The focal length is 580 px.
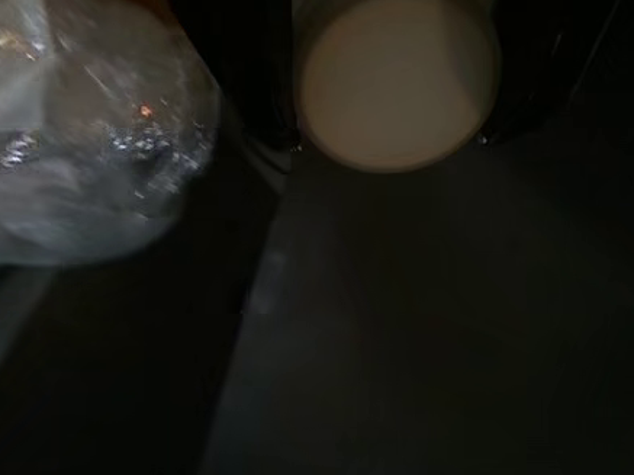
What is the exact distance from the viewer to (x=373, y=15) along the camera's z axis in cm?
7.9

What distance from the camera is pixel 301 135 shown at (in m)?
0.10

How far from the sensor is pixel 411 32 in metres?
0.08

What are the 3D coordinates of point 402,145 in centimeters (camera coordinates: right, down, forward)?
(1.4, -1.5, 9.3)

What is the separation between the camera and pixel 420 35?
8.0cm

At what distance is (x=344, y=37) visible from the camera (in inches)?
3.18

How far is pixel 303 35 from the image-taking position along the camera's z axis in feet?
0.27

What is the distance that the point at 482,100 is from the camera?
0.09 m

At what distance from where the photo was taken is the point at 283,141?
0.313ft

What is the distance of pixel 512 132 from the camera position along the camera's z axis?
95mm
